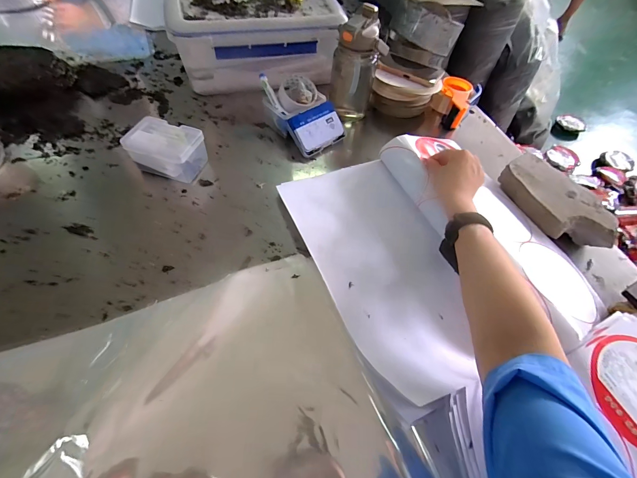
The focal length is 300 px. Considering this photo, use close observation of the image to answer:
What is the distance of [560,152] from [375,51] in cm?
165.1

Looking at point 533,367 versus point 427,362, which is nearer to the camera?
point 533,367

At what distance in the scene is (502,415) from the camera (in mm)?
261

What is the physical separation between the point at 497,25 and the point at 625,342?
1081 millimetres

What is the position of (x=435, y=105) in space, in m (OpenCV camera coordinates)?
(0.320, -0.365, 0.817)

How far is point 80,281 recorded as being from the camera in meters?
0.466

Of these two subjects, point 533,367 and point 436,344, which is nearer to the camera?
point 533,367

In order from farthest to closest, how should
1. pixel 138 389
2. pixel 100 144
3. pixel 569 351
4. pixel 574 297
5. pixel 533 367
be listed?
pixel 100 144
pixel 574 297
pixel 569 351
pixel 138 389
pixel 533 367

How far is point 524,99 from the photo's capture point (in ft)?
4.471

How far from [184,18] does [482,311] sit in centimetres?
79.5

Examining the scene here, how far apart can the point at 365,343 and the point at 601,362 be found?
32.6cm

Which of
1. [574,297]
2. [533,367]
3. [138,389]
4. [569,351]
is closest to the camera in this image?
[533,367]

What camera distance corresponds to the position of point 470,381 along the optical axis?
14.71 inches

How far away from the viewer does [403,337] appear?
0.441 m

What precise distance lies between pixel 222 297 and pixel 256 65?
58.6 cm

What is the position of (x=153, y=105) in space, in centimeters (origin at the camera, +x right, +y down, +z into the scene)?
(-39.9, -32.2, 72.5)

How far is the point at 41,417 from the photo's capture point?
1.146ft

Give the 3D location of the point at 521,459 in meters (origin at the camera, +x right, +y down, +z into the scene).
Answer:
(0.156, 0.169, 0.230)

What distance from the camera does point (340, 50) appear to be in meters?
0.638

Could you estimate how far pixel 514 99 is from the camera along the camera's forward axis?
131.4 centimetres

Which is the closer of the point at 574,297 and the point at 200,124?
the point at 574,297

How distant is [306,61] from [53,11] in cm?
92.0

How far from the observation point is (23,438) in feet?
1.108
